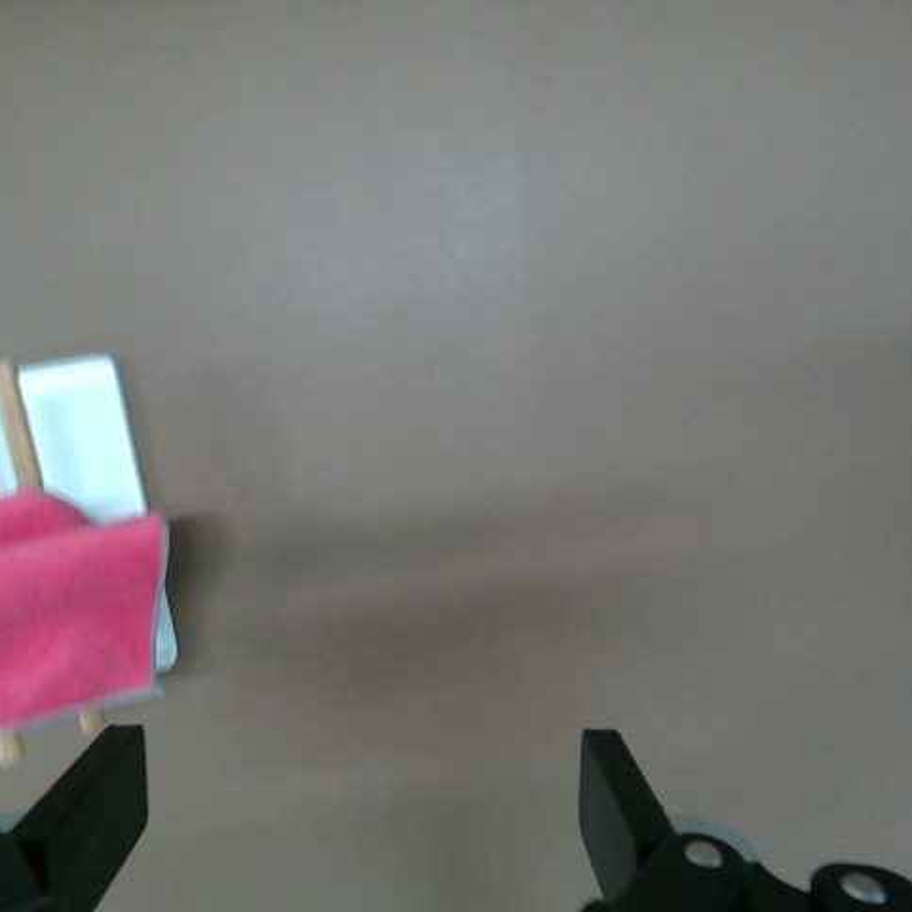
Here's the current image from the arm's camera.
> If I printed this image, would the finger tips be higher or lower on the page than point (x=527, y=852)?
higher
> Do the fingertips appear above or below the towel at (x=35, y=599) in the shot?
below
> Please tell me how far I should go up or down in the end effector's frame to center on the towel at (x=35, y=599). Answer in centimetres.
down by 4.3 centimetres
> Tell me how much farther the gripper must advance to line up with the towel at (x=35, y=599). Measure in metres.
about 0.271 metres
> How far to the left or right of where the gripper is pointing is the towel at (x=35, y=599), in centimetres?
left by 21.7 centimetres
